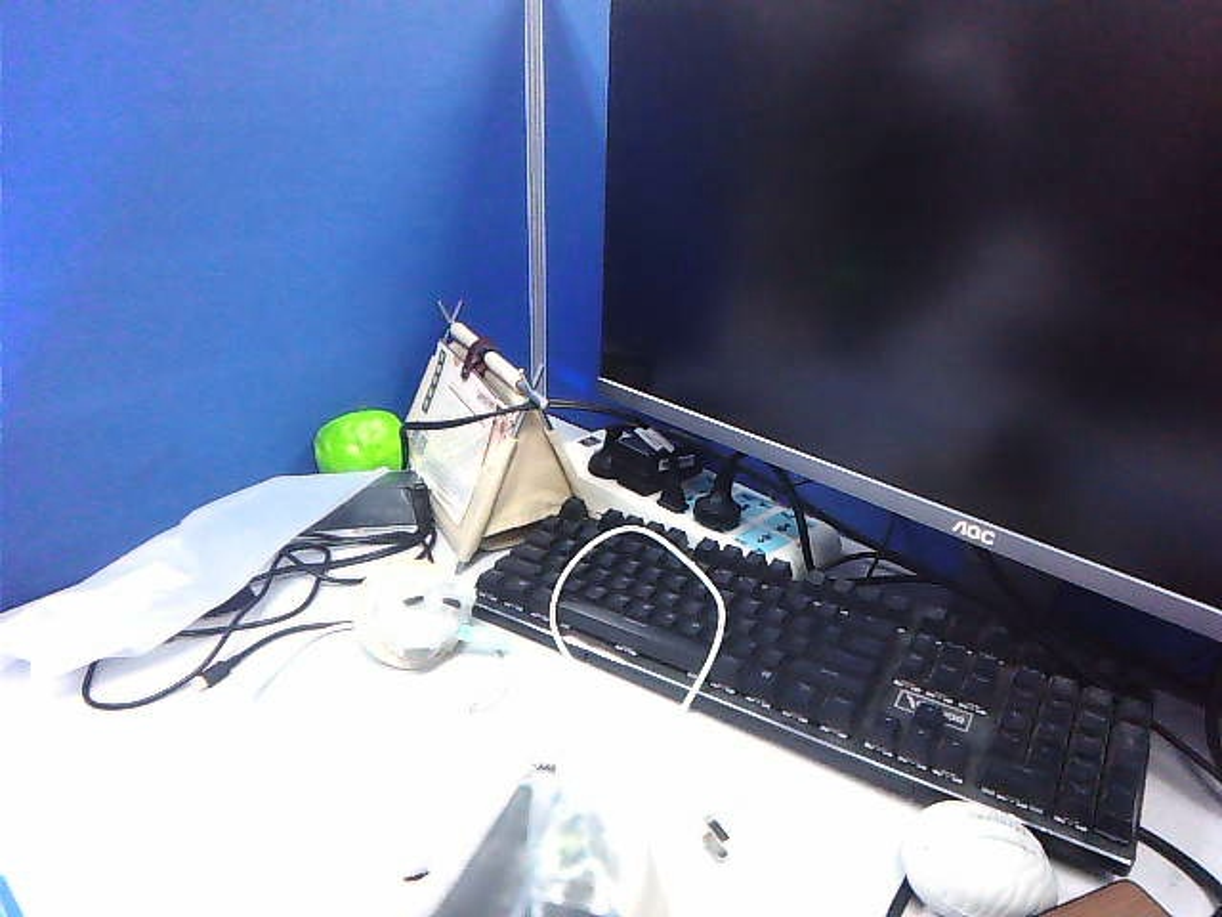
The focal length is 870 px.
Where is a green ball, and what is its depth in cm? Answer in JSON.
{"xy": [358, 440], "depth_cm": 74.4}
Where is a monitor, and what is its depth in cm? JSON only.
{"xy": [913, 243], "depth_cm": 47.4}
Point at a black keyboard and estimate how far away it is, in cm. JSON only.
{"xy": [837, 669], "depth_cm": 54.0}
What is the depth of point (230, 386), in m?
0.709
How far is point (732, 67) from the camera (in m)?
0.519
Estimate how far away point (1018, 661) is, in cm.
53.4
